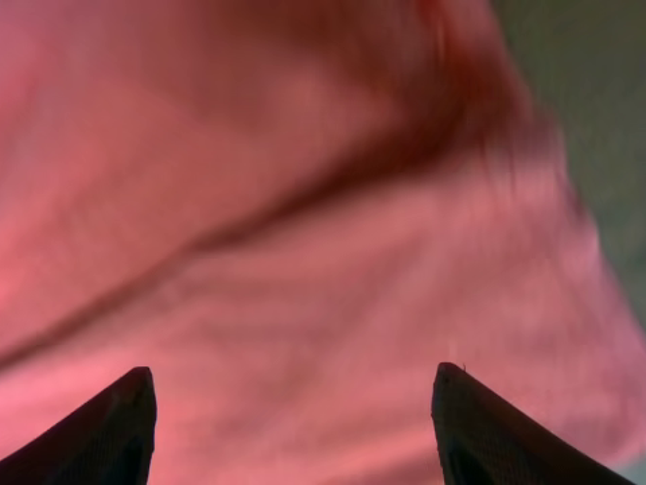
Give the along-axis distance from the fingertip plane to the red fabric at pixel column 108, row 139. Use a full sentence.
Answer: Depth-wise, along the approach, the red fabric at pixel column 108, row 139 lies in front of the fingers by 3.4 in.
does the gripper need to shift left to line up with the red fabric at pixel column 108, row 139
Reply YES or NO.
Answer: YES
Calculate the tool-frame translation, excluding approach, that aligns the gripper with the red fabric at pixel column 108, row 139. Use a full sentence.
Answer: The sideways and vertical offset from the gripper's axis to the red fabric at pixel column 108, row 139 is 2.6 in to the left and 1.5 in up.
